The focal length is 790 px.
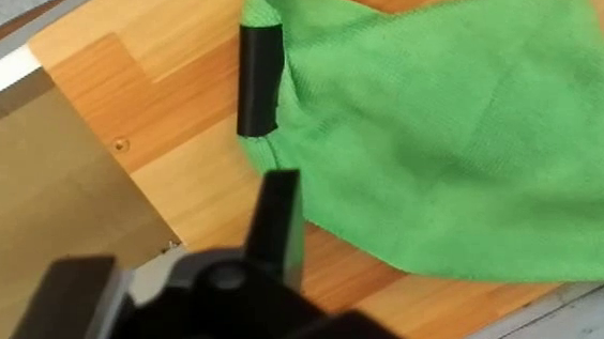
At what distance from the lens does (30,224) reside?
0.508 metres

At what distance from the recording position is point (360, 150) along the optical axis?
1.096ft

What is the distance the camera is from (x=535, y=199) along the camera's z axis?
31.3cm

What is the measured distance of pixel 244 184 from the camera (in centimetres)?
38.7

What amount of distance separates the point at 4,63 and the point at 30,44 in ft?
0.077

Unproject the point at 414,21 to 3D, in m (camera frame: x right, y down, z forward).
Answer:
(0.045, -0.059, 0.308)

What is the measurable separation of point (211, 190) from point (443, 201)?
0.392ft

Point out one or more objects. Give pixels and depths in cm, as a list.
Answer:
- green cloth (461, 140): 30.8 cm

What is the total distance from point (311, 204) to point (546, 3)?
0.444ft

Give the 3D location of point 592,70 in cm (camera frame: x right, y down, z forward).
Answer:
(11.5, -3.9, 29.8)

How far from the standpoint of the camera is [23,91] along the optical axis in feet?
1.495

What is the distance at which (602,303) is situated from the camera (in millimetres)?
355

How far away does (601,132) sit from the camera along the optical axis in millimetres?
300

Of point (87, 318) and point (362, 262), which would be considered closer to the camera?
point (87, 318)

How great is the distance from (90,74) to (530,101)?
19.6cm

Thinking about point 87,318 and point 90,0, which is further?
point 90,0

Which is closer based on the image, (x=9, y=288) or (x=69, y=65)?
(x=69, y=65)

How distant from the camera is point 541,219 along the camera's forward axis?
318mm
